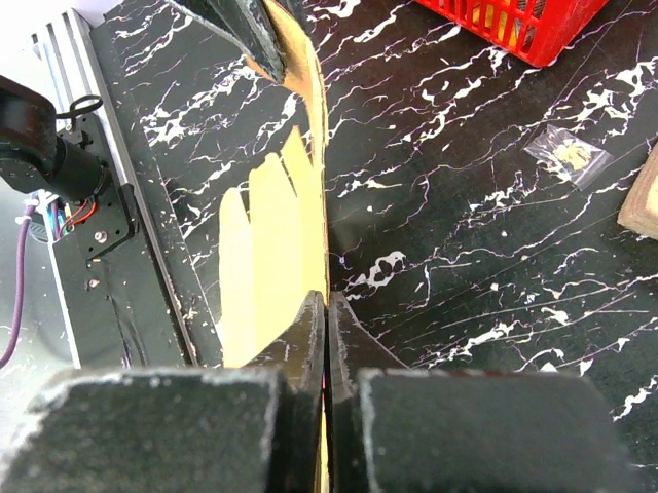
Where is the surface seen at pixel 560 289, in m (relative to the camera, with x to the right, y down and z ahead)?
(0.192, 0.032, 0.336)

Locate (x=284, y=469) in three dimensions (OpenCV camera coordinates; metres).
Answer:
(-0.006, 0.026, 0.048)

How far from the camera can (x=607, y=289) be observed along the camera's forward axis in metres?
0.33

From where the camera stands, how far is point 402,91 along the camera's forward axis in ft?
1.38

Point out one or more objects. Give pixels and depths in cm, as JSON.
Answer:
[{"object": "small plastic bag", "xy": [565, 154], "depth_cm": 35.0}]

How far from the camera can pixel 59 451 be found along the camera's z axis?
1.19 inches

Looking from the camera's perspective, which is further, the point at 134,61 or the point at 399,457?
the point at 134,61

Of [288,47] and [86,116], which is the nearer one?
[288,47]

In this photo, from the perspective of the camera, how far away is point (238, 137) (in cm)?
46.4

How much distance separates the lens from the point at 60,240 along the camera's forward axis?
1.617ft

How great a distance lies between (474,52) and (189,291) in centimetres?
39.1

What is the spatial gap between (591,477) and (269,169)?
430 mm

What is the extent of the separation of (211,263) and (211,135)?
0.516 ft

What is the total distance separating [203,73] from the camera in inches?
19.79

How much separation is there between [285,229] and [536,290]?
0.24m

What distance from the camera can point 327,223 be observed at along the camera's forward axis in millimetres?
407

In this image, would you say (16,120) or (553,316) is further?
(16,120)

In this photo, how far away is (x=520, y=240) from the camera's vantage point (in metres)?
0.35
